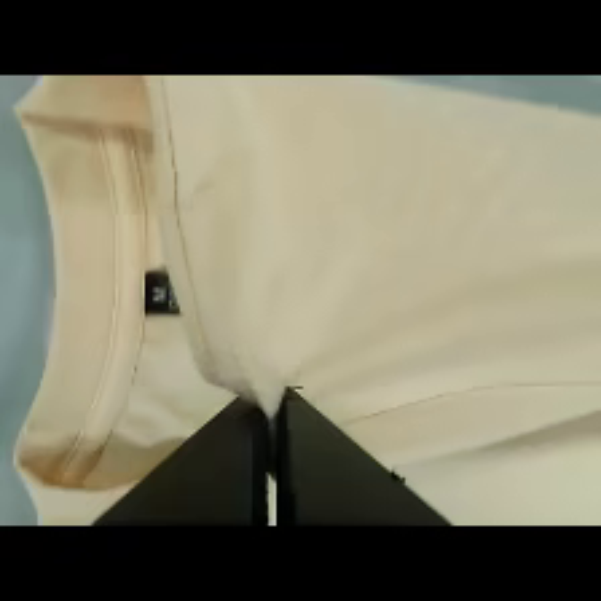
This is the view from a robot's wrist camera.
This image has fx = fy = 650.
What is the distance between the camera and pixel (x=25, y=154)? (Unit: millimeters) Roughly 210 millimeters
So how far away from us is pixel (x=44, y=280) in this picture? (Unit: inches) Roughly 9 inches
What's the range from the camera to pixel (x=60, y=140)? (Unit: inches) Roughly 8 inches
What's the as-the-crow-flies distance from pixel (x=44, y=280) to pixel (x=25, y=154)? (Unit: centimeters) Roughly 4 centimeters
